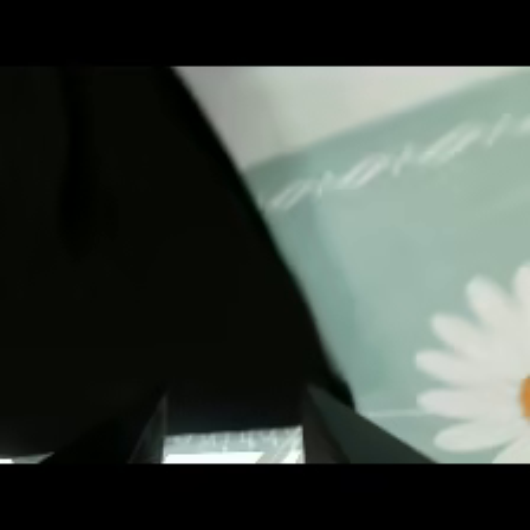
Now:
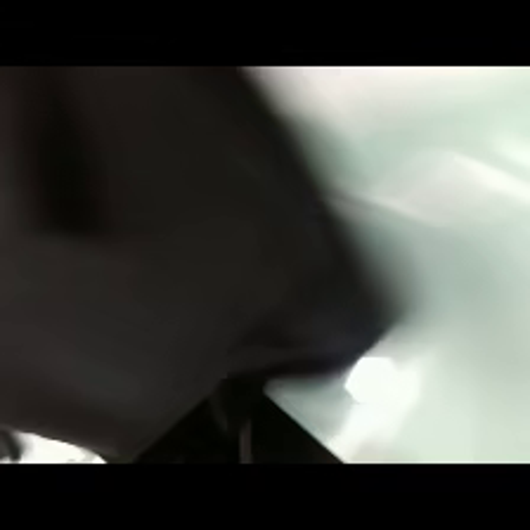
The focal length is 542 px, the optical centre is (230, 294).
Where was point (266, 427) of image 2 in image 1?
on the gripper
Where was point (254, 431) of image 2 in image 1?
on the gripper
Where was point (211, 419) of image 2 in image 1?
on the gripper
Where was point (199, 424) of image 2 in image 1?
on the gripper
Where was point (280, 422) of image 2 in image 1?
on the gripper
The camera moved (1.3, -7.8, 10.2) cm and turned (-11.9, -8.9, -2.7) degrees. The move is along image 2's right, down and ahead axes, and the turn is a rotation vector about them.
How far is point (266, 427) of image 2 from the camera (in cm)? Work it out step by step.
Match in image 1: it moves with the camera, so can't triangulate
Depth ≈ 15.3 cm
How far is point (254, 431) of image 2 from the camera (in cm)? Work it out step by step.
Match in image 1: it moves with the camera, so can't triangulate
Depth ≈ 15.9 cm
